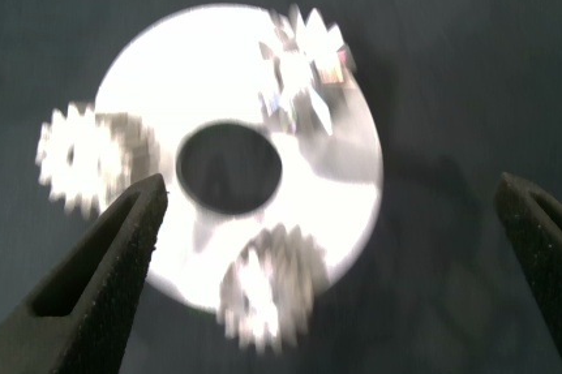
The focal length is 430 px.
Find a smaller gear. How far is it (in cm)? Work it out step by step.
Location: (275, 276)
Edges: (229, 268), (312, 306)
Apparent size = √((312 − 229)² + (306 − 268)²) = 91 px
Actual size ≈ 4.1 cm
Depth = focal length × actual size / apparent size = 430 × 4.1 / 91 = 19.4 cm
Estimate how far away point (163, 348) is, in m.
0.227
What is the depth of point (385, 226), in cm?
19.5
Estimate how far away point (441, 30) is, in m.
0.172
